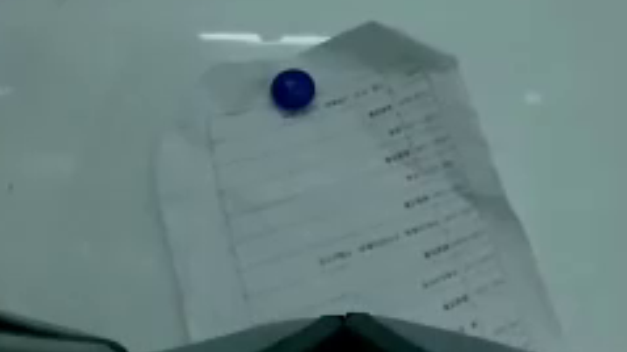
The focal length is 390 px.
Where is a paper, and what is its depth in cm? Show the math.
Pixel: (368, 203)
Opposite edges: (173, 251), (496, 179)
Apparent size = √((496 - 173)² + (251 - 179)²) = 331 px
Real size ≈ 20.8 cm
Distance from the camera = focal length × real size / apparent size = 390 × 20.8 / 331 = 24.5 cm
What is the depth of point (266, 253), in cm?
22.4
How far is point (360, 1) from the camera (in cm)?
30.7
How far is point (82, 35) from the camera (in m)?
0.279
